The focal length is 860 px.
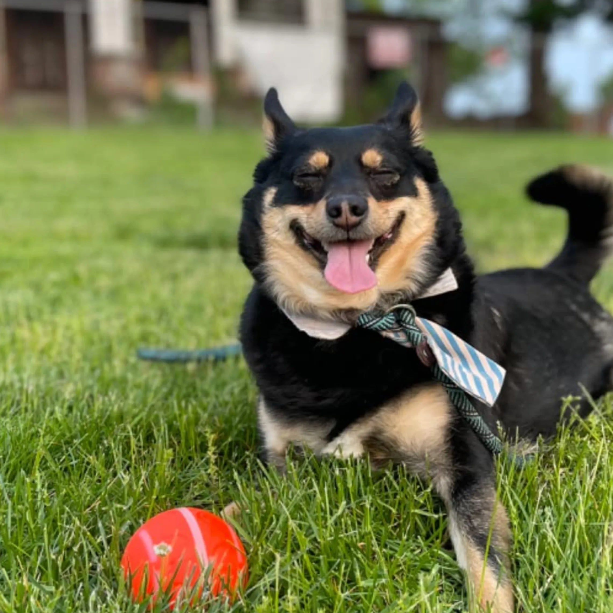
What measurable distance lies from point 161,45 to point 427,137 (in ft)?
25.7

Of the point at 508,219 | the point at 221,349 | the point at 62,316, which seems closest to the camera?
the point at 221,349

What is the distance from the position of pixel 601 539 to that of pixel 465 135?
73.7ft

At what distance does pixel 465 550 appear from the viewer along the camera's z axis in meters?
1.85

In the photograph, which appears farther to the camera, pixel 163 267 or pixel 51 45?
pixel 51 45

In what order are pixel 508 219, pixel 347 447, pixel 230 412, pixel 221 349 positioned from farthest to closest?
pixel 508 219
pixel 221 349
pixel 230 412
pixel 347 447

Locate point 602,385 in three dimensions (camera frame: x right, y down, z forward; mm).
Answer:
(998, 266, 2939)

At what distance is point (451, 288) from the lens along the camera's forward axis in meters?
2.34

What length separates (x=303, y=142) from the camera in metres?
2.46

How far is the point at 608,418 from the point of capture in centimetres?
264

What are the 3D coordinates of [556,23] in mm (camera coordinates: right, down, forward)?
(8162, -9249, 28361)

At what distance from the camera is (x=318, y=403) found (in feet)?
7.11

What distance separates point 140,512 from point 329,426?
1.66ft

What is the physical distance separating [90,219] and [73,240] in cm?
104

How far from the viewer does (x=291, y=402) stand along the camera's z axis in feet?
7.21

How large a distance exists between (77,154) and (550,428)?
1137 cm

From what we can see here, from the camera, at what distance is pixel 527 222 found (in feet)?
23.1

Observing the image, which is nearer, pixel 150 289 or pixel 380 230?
pixel 380 230

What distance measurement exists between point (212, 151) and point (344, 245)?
1218cm

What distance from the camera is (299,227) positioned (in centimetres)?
235

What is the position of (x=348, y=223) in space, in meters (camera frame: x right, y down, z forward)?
(0.11, -0.21, 2.20)

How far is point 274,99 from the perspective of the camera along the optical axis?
2625mm

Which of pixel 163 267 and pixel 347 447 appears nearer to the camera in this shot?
pixel 347 447
